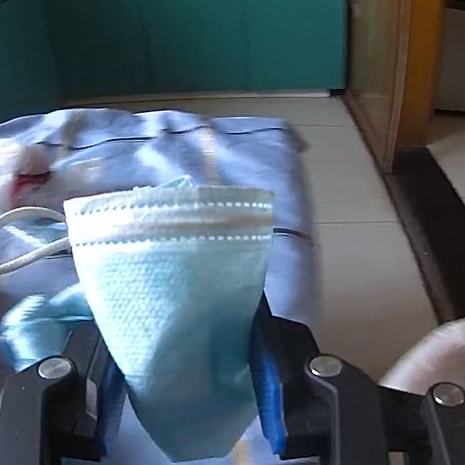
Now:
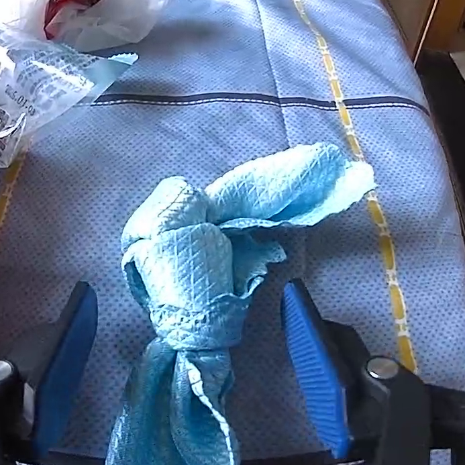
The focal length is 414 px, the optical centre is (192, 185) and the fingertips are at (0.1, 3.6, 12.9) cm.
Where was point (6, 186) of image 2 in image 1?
out of view
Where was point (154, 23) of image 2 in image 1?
[93, 190]
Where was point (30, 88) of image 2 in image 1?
[1, 248]
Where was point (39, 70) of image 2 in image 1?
[7, 236]
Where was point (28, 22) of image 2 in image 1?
out of view
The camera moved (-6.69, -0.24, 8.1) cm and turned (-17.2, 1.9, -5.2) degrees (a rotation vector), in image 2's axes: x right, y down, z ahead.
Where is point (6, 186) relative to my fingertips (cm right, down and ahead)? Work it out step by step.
In image 1: out of view, so can't triangulate
Estimated depth: about 16.9 cm
Right of the camera: about -8.2 cm
Down from the camera: about 0.0 cm
From the fingertips = (right, down, depth) - fingertips = (-8.2, 0.0, 16.9) - (0.1, 3.6, 12.9) = (-8.3, -3.6, 4.0) cm
Between the fingers? no
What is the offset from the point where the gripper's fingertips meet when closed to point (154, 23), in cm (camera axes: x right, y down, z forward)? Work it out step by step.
In image 1: (93, 190)
Lens distortion: large, but it mostly cancels out here
Without the rotation = (93, 190) rotated by (17.2, -1.9, 5.2) degrees = (79, 52)
Shift in x = 79 - 154 = -75 px
Pixels from centre = 79 - 192 = -113 px
Depth = (focal length * move right - pixels from centre * move ahead) / shift = (414 * (-6.69) - (-113) * 8.1) / (-75) = (-2769.66 - (-915.3)) / (-75) = -1854.36 / (-75) = 24.7 cm
Right of the camera: about -2.4 cm
Down from the camera: about -10.3 cm
From the fingertips = (right, down, depth) - fingertips = (-2.4, -10.3, 24.7) - (0.1, 3.6, 12.9) = (-2.5, -13.9, 11.8) cm
Between the fingers? no
